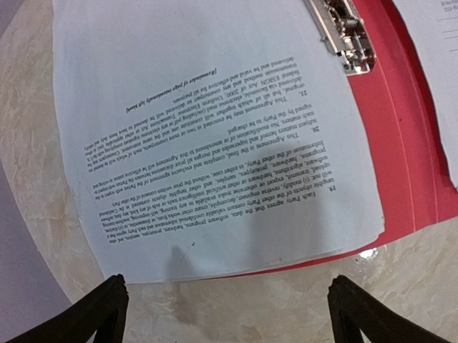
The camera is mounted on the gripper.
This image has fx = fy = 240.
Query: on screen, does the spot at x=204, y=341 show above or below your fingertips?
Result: below
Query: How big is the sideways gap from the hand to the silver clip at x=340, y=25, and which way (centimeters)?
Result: right: 6.8 centimeters
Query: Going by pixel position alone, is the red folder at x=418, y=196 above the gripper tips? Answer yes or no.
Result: yes
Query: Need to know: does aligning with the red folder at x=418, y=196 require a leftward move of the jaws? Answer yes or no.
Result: no
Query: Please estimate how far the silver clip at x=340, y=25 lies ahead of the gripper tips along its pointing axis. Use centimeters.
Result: approx. 8.2 centimeters
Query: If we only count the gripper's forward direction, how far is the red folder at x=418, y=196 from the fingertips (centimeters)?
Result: approx. 4.3 centimeters
